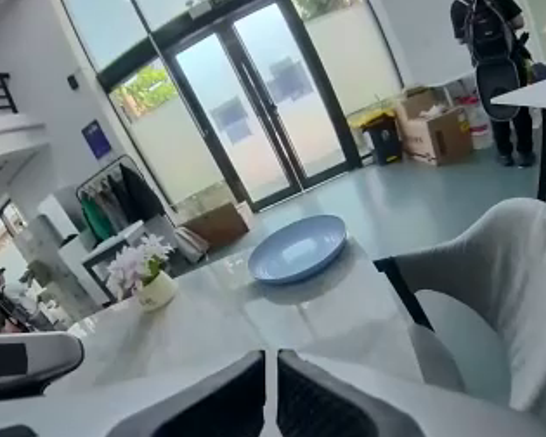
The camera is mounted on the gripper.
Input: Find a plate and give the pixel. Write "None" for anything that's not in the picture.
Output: (300, 247)
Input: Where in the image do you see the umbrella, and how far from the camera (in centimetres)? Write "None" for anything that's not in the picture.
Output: None
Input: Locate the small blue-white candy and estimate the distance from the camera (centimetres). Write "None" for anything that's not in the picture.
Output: None
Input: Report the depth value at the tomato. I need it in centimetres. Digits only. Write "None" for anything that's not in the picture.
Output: None
